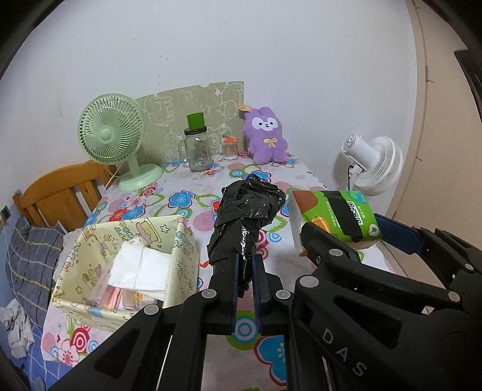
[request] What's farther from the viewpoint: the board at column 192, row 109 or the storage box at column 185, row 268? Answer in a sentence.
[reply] Looking at the board at column 192, row 109 and the storage box at column 185, row 268, the one further back is the board.
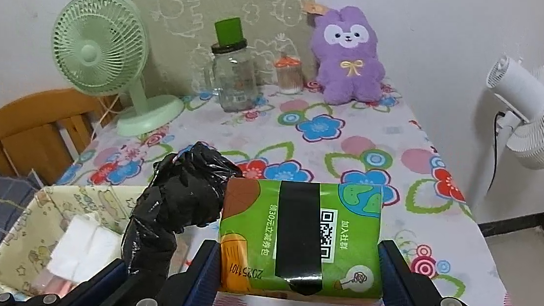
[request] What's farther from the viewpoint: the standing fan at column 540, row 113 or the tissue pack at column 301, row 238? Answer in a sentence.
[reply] Looking at the standing fan at column 540, row 113 and the tissue pack at column 301, row 238, the one further back is the standing fan.
